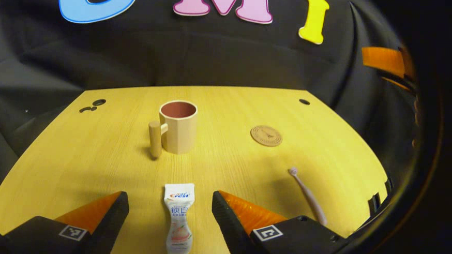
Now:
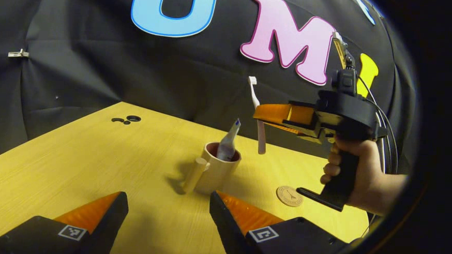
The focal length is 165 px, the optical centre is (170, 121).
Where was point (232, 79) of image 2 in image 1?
[176, 38]
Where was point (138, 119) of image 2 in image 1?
[104, 101]
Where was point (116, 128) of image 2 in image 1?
[85, 117]
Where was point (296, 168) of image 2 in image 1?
[269, 104]
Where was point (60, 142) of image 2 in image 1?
[43, 148]
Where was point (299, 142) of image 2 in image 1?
[267, 78]
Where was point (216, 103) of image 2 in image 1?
[169, 66]
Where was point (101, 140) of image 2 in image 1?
[75, 133]
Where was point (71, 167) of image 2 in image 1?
[59, 165]
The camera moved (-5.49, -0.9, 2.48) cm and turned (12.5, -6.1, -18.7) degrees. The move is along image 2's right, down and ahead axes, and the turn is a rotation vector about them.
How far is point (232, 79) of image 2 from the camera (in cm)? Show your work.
Same point in image 1: (176, 38)
Lens distortion: too large to triangulate
Estimated depth: about 50.9 cm
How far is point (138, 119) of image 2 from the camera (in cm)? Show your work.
Same point in image 1: (104, 101)
Lens distortion: too large to triangulate
Estimated depth: about 57.3 cm
